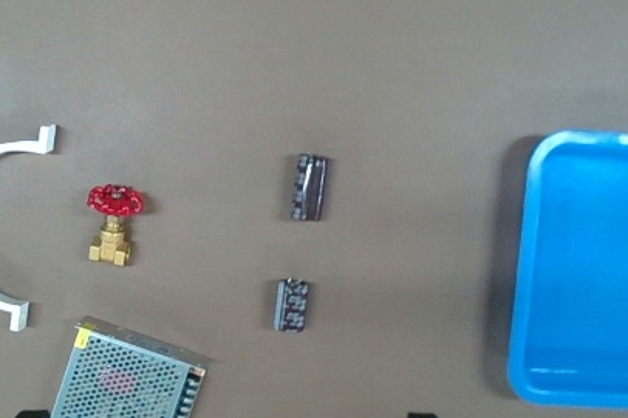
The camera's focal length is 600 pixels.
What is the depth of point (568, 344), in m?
0.605
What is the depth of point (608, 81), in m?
0.582
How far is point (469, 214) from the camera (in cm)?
59.2
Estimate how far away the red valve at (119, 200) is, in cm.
53.5
